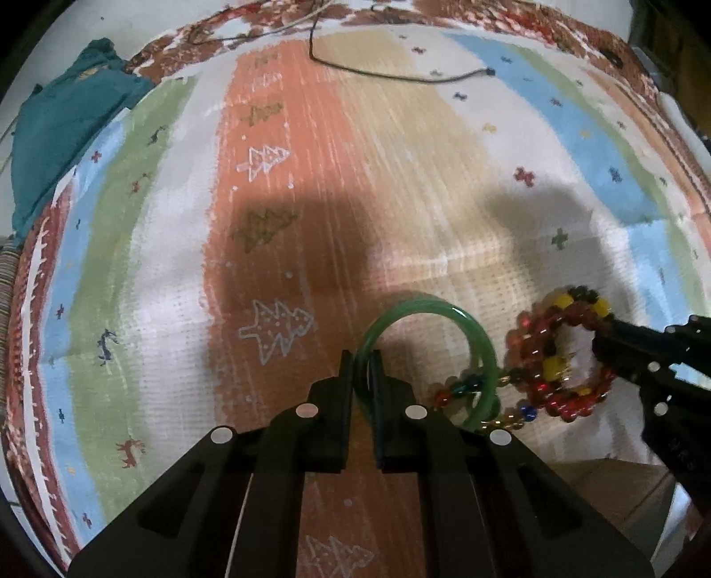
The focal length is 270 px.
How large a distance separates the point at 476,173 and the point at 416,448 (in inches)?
6.92

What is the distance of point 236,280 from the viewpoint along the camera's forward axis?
0.479 feet

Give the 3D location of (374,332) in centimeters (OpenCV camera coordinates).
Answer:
(0.7, 1.7, 12.2)

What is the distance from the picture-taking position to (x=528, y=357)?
0.423 feet

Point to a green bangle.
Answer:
(484, 355)

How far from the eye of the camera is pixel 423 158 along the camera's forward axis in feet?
0.566

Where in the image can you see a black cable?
[403,78]

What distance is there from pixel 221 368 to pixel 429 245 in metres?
0.135

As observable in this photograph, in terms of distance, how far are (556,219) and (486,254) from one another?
0.233 feet

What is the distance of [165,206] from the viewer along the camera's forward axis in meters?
0.168

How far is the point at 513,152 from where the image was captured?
0.173 m

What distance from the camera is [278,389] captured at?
0.128 metres

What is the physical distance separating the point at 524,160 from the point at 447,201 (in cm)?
9.0

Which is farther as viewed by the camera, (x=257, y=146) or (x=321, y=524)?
(x=257, y=146)

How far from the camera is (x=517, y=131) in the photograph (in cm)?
18.2

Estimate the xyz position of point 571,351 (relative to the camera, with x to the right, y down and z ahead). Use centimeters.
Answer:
(13.0, 3.5, 12.8)

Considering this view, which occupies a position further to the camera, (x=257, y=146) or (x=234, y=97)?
(x=234, y=97)

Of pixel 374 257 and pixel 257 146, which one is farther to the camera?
pixel 257 146

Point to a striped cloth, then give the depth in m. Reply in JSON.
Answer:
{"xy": [399, 178], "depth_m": 0.167}

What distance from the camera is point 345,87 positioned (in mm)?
204

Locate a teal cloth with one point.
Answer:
(57, 128)
